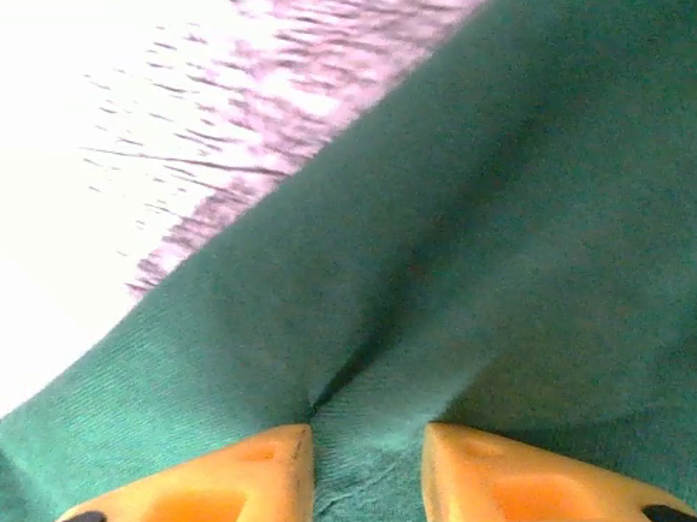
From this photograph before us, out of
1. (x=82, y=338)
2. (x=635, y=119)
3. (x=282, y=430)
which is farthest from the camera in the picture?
(x=82, y=338)

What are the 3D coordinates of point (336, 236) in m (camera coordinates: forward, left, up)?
(0.082, 0.002, 0.004)

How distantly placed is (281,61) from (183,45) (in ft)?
0.050

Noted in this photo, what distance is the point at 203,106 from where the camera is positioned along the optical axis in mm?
82

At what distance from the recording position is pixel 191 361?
100mm

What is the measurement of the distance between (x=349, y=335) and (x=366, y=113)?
3.5 cm

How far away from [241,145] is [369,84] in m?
0.022

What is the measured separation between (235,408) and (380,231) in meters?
0.044

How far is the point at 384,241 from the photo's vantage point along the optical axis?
8.0 cm

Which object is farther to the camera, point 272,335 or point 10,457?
point 10,457

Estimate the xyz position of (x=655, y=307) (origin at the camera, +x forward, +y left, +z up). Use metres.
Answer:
(0.071, -0.040, -0.006)

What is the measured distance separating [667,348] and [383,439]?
0.045m

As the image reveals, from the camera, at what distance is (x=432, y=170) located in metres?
0.074

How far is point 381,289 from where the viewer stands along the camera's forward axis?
8.3 cm

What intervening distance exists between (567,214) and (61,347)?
0.103 m

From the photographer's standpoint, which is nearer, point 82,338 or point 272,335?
point 272,335

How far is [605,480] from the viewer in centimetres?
6.9

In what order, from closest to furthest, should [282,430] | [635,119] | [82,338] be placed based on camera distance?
1. [635,119]
2. [282,430]
3. [82,338]

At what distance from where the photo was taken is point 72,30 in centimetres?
8.3

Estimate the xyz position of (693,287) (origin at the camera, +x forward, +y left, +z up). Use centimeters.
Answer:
(6.9, -4.4, -0.3)

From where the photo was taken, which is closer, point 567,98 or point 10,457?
point 567,98

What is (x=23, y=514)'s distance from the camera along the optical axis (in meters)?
0.140

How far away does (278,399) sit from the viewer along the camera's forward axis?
0.096 m
